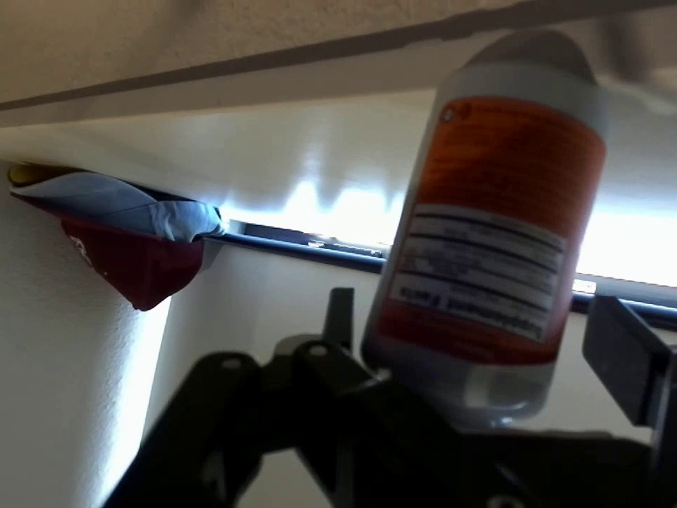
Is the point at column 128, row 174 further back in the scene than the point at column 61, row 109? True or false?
True
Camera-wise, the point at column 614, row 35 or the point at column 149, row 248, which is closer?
The point at column 614, row 35
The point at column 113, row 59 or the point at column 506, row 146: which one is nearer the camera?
The point at column 506, row 146
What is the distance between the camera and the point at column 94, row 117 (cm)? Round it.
33 centimetres
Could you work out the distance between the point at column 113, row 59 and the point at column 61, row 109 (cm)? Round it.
5 centimetres
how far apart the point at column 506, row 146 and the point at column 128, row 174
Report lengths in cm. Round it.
55 centimetres
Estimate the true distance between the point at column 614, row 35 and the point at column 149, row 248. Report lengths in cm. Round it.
69 centimetres
